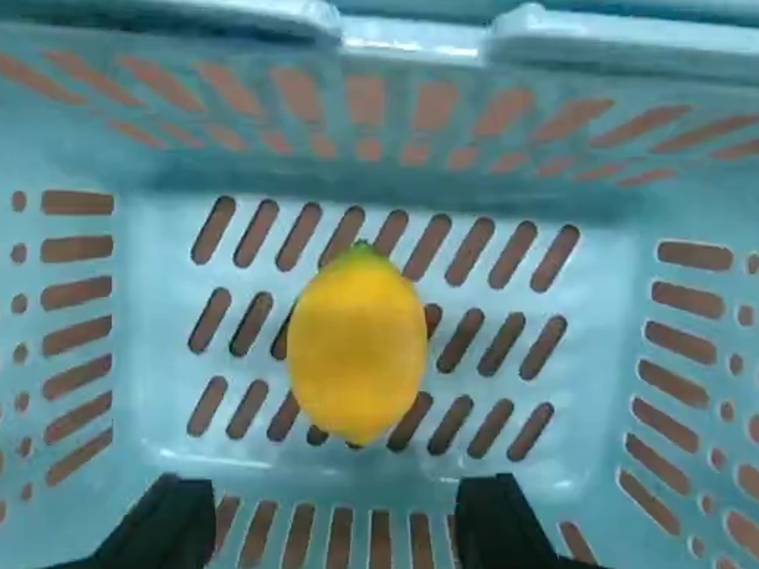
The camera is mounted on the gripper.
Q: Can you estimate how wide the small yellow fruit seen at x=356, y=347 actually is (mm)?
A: 72 mm.
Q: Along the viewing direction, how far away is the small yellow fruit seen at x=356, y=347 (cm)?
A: 24.2 cm.
